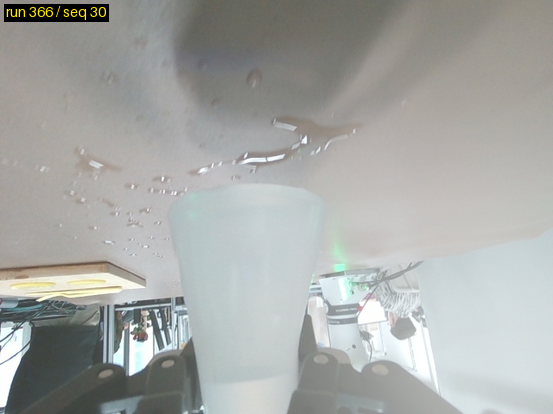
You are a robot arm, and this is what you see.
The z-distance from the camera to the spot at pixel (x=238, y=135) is 6.8 inches.
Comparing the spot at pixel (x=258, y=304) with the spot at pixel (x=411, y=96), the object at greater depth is the spot at pixel (x=411, y=96).
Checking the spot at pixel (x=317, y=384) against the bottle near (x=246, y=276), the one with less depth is the spot at pixel (x=317, y=384).
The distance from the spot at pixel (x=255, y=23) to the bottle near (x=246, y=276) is 3.4 inches.
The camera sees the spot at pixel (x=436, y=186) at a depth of 11.9 inches.
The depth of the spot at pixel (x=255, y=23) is 4.2 inches.
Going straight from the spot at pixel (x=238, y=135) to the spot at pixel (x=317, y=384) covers 4.7 inches.
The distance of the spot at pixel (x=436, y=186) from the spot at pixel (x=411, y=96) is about 6.8 inches.
